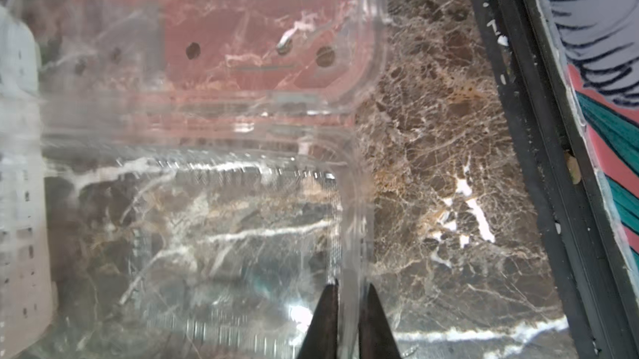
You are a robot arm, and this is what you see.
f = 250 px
[INFO] distance from fingertips to the black frame rail at (533,116): 15 cm.
